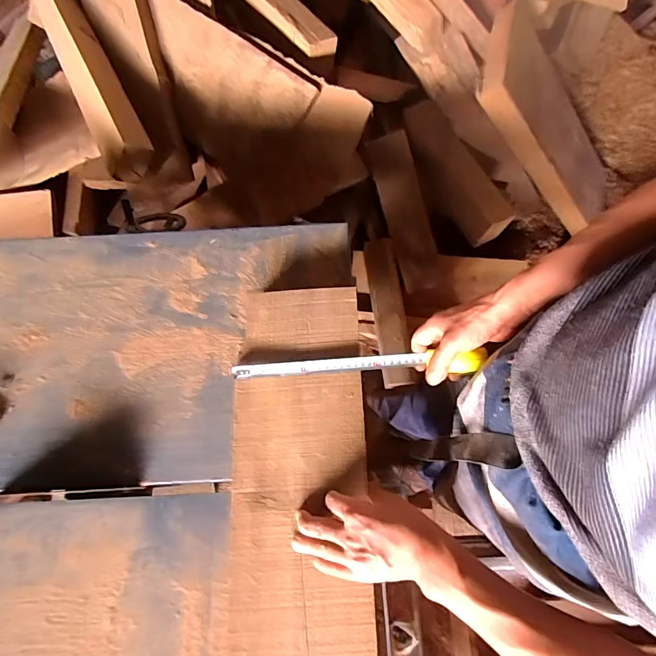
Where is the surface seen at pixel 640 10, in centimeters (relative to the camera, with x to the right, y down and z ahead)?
(122.2, -124.3, 162.0)

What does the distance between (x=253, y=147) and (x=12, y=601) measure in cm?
98.4

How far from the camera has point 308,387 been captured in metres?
0.567

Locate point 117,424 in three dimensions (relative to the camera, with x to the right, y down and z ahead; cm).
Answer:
(-30.4, 14.0, 59.8)

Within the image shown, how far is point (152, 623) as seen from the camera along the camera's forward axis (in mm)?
516

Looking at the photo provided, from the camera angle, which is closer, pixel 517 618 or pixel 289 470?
pixel 517 618

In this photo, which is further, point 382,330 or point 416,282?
point 416,282

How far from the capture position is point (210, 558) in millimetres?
538

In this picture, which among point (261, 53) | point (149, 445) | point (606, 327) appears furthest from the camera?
point (261, 53)

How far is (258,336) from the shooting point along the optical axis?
1.938ft

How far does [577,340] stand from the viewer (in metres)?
0.313

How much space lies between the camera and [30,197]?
1087mm

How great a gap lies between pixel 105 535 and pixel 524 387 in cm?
55.6

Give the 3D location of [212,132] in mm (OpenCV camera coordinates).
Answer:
(-294, -497, 1052)

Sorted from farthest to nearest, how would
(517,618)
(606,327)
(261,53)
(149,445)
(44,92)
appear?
(44,92) > (261,53) > (149,445) > (517,618) > (606,327)

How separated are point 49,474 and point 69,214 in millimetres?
837

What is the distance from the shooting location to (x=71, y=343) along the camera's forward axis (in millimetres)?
638

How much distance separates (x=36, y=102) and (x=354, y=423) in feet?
4.066

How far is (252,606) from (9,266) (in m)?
0.644

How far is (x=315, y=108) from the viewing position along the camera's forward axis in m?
0.977

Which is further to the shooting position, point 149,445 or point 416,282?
point 416,282

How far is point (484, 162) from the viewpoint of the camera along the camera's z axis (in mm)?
1246

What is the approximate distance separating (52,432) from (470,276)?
1.147 m
